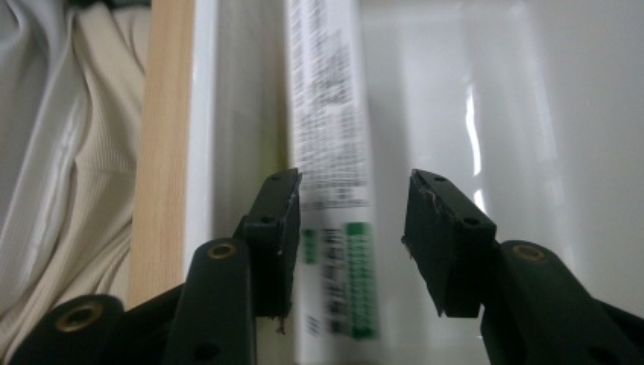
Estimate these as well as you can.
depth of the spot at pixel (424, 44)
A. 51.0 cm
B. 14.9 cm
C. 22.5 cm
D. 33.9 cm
C.
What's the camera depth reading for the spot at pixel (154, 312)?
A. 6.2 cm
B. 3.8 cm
A.
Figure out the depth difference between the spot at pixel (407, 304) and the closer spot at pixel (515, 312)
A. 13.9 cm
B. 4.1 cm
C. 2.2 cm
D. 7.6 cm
A.
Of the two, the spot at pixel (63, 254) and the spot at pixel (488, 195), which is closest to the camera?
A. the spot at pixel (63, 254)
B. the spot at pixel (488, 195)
B.
